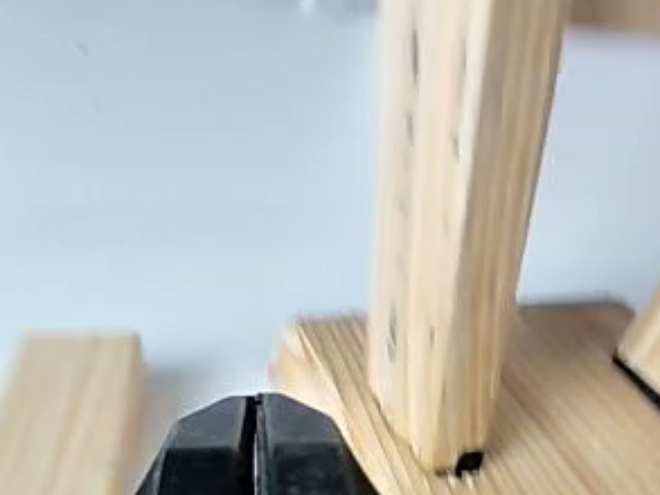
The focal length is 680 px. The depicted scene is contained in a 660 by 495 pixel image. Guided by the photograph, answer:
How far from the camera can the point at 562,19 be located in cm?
13.0

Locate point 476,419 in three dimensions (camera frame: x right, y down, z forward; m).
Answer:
(0.036, 0.042, 0.168)

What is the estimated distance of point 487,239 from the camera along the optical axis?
0.14 metres

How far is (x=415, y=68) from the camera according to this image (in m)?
0.14

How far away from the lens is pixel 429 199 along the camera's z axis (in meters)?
0.14

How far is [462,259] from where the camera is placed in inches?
5.63

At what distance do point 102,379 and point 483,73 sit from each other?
0.368ft

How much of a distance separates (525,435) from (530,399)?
0.01 metres

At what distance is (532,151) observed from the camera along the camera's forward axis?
0.458 feet

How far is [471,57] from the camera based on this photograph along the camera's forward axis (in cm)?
12.7

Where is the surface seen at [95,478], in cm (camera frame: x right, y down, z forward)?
(-5.3, 5.2, 14.4)

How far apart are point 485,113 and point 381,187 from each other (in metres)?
0.03

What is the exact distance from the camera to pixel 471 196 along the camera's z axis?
0.14 metres

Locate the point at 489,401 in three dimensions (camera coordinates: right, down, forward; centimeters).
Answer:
(3.8, 3.7, 16.7)

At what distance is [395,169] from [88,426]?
9.2 cm

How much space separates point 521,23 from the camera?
0.414 feet
